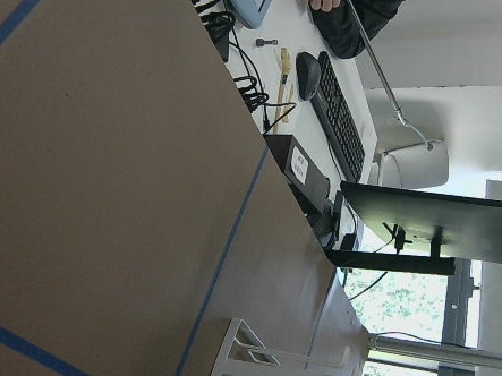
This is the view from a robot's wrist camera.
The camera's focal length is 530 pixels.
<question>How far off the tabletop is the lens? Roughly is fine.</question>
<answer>around 363mm</answer>
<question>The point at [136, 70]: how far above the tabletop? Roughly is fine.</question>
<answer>around 0mm</answer>
